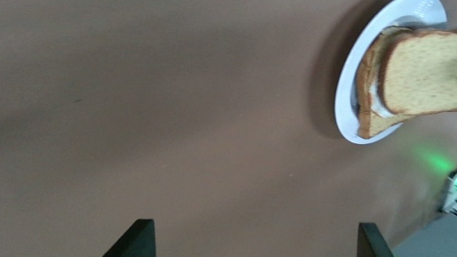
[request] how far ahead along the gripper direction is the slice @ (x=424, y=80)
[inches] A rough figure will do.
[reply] 12 in.
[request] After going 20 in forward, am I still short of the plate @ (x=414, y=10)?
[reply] No.
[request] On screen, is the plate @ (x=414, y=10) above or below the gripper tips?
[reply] Above.
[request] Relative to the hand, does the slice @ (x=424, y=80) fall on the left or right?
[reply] Right.
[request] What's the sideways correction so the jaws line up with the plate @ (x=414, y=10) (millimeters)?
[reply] Right by 182 mm.
